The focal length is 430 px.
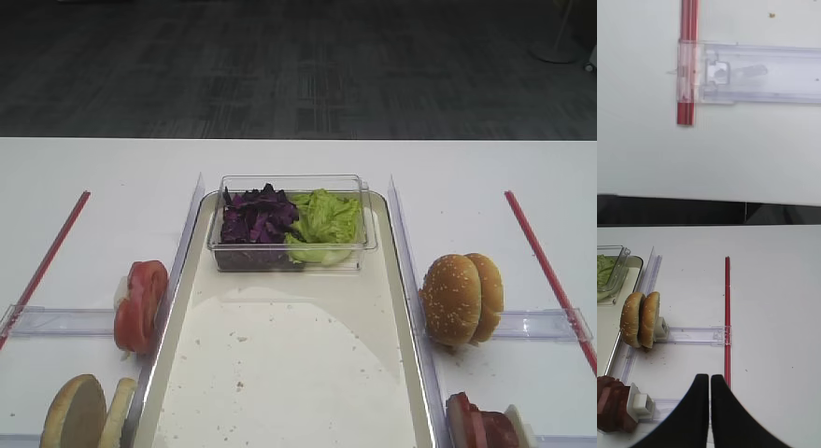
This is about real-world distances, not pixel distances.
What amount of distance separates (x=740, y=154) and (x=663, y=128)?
0.170 ft

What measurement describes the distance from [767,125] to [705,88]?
0.05 meters

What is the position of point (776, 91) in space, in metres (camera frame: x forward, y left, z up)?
(0.268, -0.043, 0.013)

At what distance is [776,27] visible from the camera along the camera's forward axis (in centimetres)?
26.7

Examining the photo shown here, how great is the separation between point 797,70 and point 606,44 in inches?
4.76

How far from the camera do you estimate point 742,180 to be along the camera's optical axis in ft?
0.90

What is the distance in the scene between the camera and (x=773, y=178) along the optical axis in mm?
272

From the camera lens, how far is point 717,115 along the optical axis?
0.27 metres

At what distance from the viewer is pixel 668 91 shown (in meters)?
0.27

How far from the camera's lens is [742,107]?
0.887ft

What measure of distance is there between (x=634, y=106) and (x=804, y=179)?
11.8 cm

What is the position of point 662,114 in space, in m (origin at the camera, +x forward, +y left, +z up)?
(0.274, 0.030, -0.002)

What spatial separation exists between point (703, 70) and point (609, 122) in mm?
68

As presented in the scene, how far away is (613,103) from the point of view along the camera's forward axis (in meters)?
0.28

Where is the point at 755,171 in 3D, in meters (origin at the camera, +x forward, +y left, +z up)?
(0.272, -0.030, -0.038)

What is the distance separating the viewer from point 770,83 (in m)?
0.27

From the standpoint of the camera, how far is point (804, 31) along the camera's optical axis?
26.6cm

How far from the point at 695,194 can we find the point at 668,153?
32mm
